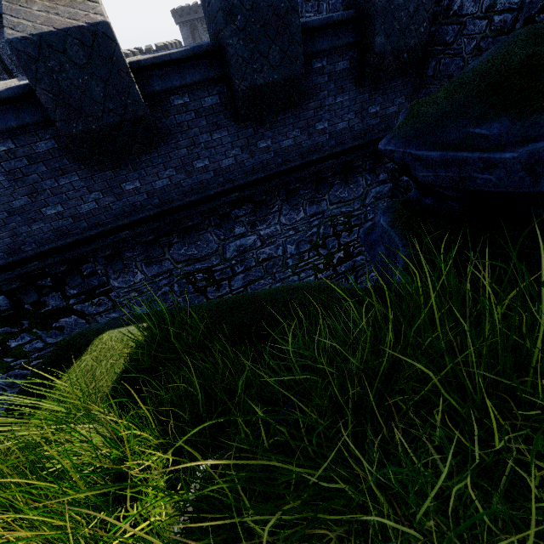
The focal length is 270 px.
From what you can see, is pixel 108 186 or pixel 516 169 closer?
pixel 516 169

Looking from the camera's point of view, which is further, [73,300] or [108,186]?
[73,300]

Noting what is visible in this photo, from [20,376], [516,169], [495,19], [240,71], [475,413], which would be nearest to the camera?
[475,413]

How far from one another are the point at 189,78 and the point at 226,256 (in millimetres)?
4462

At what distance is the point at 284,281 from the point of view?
32.3 ft

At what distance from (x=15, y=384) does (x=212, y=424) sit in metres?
8.96

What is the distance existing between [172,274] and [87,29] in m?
5.30

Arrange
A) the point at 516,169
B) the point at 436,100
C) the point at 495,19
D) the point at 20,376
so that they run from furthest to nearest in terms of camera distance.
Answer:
the point at 20,376, the point at 495,19, the point at 436,100, the point at 516,169

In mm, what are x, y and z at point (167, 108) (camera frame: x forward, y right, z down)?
(5094, -1966, -3064)

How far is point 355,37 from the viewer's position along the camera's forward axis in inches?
221

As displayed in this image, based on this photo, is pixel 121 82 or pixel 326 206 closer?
pixel 121 82

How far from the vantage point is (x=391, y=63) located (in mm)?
5867

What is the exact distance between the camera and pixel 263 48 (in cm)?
471

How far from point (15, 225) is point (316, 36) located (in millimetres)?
6935

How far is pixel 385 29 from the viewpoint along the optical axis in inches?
209

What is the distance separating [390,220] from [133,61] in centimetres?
501

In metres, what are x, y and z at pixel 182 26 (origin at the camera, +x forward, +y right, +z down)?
(77.25, -25.47, -69.65)

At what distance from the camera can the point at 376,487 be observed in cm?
114

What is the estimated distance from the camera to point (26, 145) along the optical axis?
4.62m

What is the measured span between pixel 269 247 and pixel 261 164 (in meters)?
2.84

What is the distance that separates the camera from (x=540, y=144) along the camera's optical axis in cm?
263

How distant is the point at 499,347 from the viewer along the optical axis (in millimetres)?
1299

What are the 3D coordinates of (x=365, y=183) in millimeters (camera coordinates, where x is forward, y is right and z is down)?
(8703, 3005, -2842)
